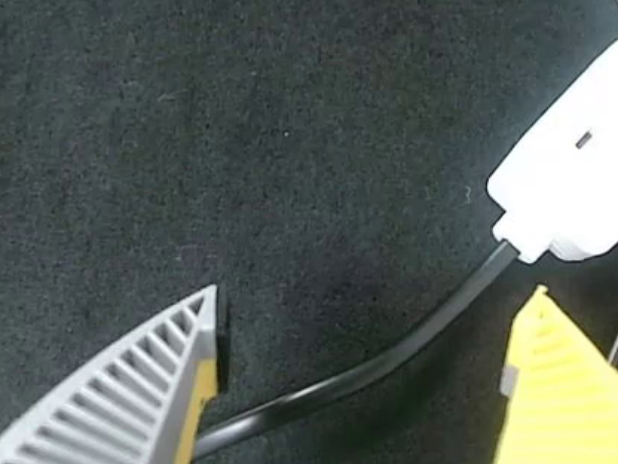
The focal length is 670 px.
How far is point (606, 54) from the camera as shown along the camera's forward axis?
161 millimetres

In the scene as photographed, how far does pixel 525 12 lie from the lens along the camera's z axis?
17.9 centimetres

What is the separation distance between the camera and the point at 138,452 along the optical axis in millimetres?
89

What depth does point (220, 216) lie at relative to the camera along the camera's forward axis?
16.8 centimetres

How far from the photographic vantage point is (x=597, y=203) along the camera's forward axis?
153 mm

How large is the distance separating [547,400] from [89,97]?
5.06 inches

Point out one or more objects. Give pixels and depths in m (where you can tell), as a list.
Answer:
- white socket (617,150): 0.154 m
- black cord (305,402)

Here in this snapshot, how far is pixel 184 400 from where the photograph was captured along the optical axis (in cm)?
10.5

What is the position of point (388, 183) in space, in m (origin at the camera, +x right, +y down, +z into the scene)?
(0.020, -0.012, 0.170)

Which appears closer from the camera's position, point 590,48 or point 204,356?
point 204,356

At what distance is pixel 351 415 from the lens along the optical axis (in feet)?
0.530

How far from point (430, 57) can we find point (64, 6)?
9.8 centimetres

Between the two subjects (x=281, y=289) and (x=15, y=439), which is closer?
(x=15, y=439)

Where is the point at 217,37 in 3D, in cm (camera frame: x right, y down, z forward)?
(-2.4, -5.1, 17.5)

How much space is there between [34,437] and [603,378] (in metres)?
0.082

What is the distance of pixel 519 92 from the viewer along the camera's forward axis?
0.175 metres

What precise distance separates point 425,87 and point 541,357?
8.3cm
